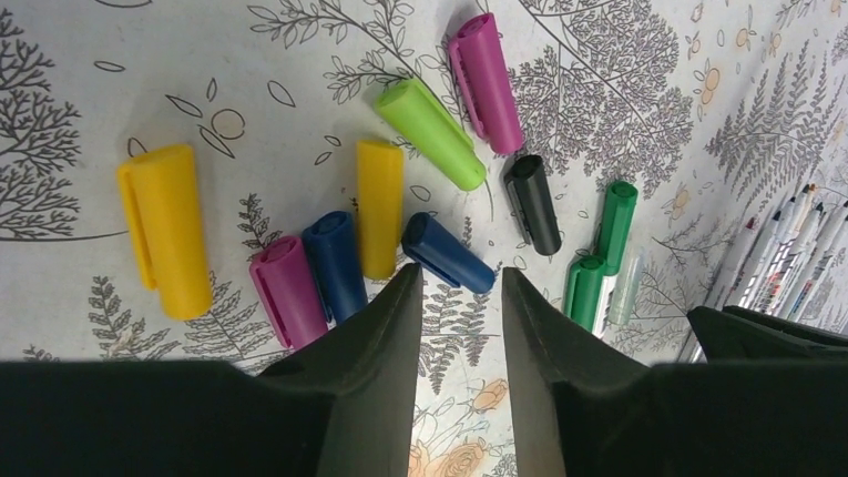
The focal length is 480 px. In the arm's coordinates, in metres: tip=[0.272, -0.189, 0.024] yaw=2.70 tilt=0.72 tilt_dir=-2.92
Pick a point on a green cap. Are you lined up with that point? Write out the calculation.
Green cap: pixel (409, 108)
Where the gripper would land if it went straight down: (451, 264)
Error right in the picture ≈ -0.013 m
Error up in the picture ≈ 0.054 m
Picture right, in the arm's axes = (cos(yaw), sin(yaw)) = (cos(2.70), sin(2.70)) = (-0.904, 0.427)
Picture up, in the arm's axes = (-sin(yaw), cos(yaw)) = (-0.427, -0.904)
Move = error right × picture right + error up × picture up = -0.013 × (-0.904, 0.427) + 0.054 × (-0.427, -0.904) = (-0.011, -0.054) m
Target = tip + move = (0.272, -0.189) + (-0.011, -0.054) = (0.261, -0.243) m
Distance to move = √((-0.011)² + (-0.054)²) = 0.055 m
Lined up (within 0.02 m)? 0.055 ≥ 0.02, so no
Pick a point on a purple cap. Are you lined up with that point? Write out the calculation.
Purple cap: pixel (278, 269)
Where the gripper would land if it went straight down: (451, 264)
Error right in the picture ≈ -0.052 m
Error up in the picture ≈ 0.016 m
Picture right, in the arm's axes = (cos(yaw), sin(yaw)) = (cos(2.70), sin(2.70)) = (-0.904, 0.427)
Picture up, in the arm's axes = (-sin(yaw), cos(yaw)) = (-0.427, -0.904)
Move = error right × picture right + error up × picture up = -0.052 × (-0.904, 0.427) + 0.016 × (-0.427, -0.904) = (0.040, -0.037) m
Target = tip + move = (0.272, -0.189) + (0.040, -0.037) = (0.312, -0.226) m
Distance to move = √(0.040² + (-0.037)²) = 0.054 m
Lined up (within 0.02 m)? 0.054 ≥ 0.02, so no
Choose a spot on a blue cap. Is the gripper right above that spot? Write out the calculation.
Blue cap: pixel (432, 246)
Where the gripper would land if it went straight down: (451, 264)
Error right in the picture ≈ -0.007 m
Error up in the picture ≈ 0.010 m
Picture right, in the arm's axes = (cos(yaw), sin(yaw)) = (cos(2.70), sin(2.70)) = (-0.904, 0.427)
Picture up, in the arm's axes = (-sin(yaw), cos(yaw)) = (-0.427, -0.904)
Move = error right × picture right + error up × picture up = -0.007 × (-0.904, 0.427) + 0.010 × (-0.427, -0.904) = (0.002, -0.012) m
Target = tip + move = (0.272, -0.189) + (0.002, -0.012) = (0.274, -0.201) m
Distance to move = √(0.002² + (-0.012)²) = 0.012 m
Lined up (within 0.02 m)? 0.012 < 0.02, so yes
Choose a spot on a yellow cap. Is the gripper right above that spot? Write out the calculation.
Yellow cap: pixel (157, 174)
Where the gripper would land if it went straight down: (451, 264)
Error right in the picture ≈ -0.072 m
Error up in the picture ≈ 0.047 m
Picture right, in the arm's axes = (cos(yaw), sin(yaw)) = (cos(2.70), sin(2.70)) = (-0.904, 0.427)
Picture up, in the arm's axes = (-sin(yaw), cos(yaw)) = (-0.427, -0.904)
Move = error right × picture right + error up × picture up = -0.072 × (-0.904, 0.427) + 0.047 × (-0.427, -0.904) = (0.045, -0.073) m
Target = tip + move = (0.272, -0.189) + (0.045, -0.073) = (0.317, -0.262) m
Distance to move = √(0.045² + (-0.073)²) = 0.086 m
Lined up (within 0.02 m)? 0.086 ≥ 0.02, so no
